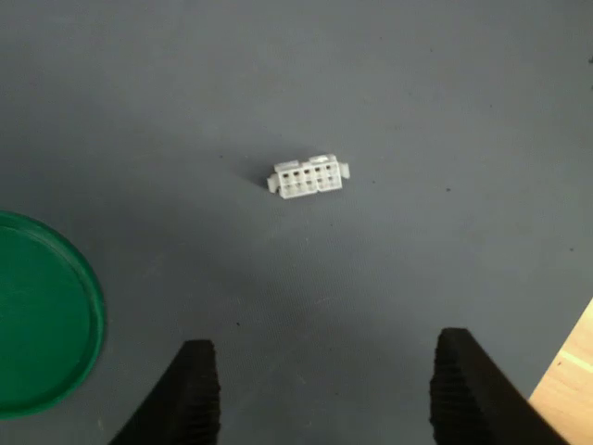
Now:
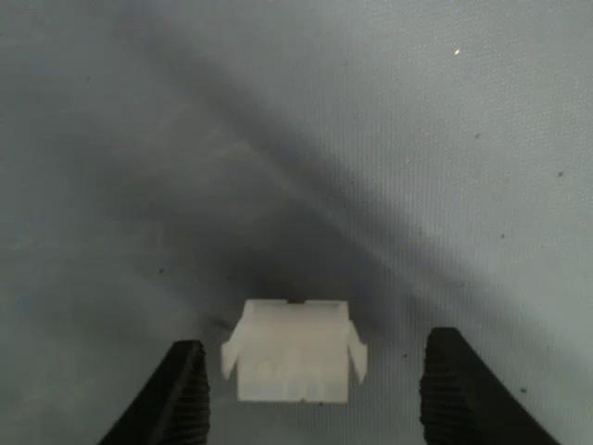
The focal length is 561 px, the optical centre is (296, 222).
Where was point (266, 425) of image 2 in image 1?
[287, 246]
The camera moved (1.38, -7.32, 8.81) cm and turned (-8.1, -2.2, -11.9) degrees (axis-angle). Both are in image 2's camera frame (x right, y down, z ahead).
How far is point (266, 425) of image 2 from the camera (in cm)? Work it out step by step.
In image 1: (287, 246)
Lens distortion: small
Corrected for the turn = (287, 246) rotated by (8.1, 2.2, 11.9) degrees = (312, 167)
Shift in y = 167 − 425 = -258 px
Pixels from centre = 167 − 222 = -55 px
Depth = (focal length × move down − pixels from centre × move ahead) / shift = (561 × (-7.32) − (-55) × 8.81) / (-258) = (-4106.52 − (-484.55)) / (-258) = -3621.97 / (-258) = 14.0 cm
